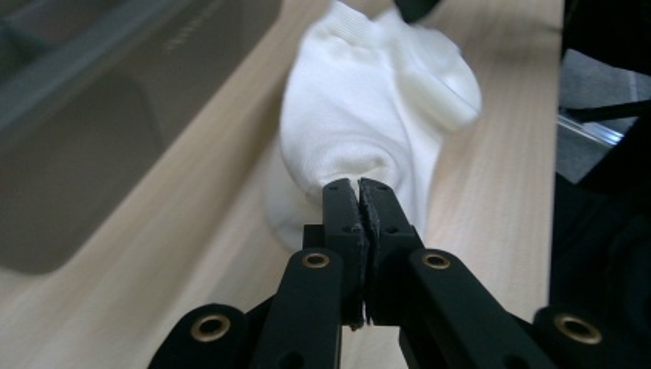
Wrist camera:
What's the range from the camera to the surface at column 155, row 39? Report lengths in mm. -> 117
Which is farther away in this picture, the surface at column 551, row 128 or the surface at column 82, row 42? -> surface at column 551, row 128
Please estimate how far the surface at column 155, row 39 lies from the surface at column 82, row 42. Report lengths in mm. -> 31
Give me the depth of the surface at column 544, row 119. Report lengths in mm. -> 235
